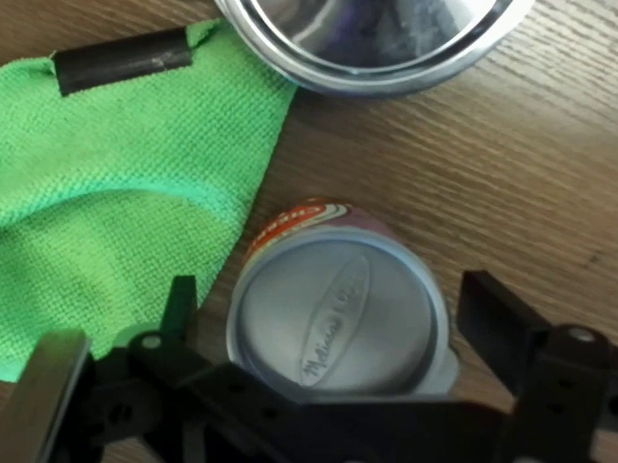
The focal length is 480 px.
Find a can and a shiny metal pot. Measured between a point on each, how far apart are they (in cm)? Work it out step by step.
Can: pixel (340, 322), depth ≈ 16.4 cm
Shiny metal pot: pixel (351, 47), depth ≈ 16.2 cm
Gap in the image plane ≈ 9.2 cm
Depth gap = 16.4 - 16.2 = 0.2 cm
Straight-line distance = √(gap in the image plane² + depth gap²) = √(9.2² + 0.2²) = 9.2 cm
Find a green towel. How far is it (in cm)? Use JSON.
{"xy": [29, 202], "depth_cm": 17.4}
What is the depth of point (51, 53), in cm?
18.0
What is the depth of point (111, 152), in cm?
17.5
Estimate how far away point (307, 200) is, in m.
0.201
